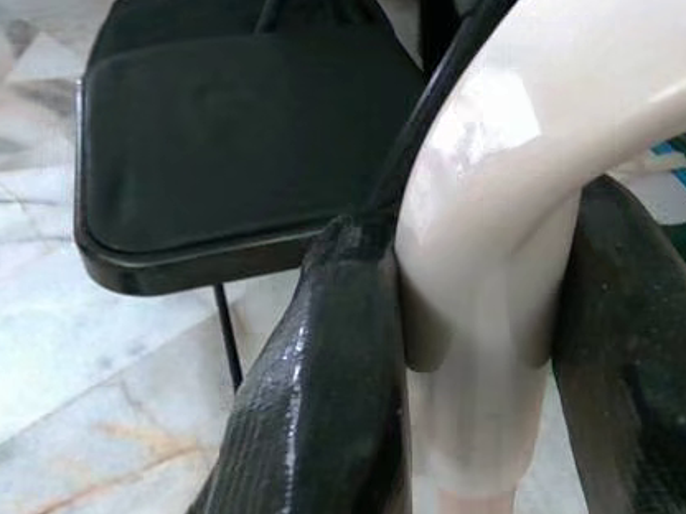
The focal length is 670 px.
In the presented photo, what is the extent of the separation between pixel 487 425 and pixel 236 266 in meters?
0.501

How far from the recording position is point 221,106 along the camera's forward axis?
76.6 cm

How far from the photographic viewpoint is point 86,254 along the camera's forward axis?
0.593 meters

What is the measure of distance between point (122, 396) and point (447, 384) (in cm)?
97.3

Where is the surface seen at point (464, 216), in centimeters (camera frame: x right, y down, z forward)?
(1.2, -0.4, 6.6)

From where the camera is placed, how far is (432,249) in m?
0.070

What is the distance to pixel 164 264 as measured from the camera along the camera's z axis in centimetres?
57.2

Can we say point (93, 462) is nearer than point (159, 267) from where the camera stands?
No

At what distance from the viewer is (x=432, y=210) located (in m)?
0.070

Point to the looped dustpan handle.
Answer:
(538, 106)

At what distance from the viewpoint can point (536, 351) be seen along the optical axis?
0.081m

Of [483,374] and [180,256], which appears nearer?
[483,374]

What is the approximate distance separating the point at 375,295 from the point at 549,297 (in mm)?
21

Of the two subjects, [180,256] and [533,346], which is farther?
[180,256]

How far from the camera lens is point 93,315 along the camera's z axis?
1.097 m

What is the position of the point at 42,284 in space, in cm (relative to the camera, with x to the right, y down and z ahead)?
(-49.5, 4.5, 115.6)

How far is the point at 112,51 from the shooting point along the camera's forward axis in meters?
1.183

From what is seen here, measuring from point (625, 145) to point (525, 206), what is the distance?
1.1 centimetres
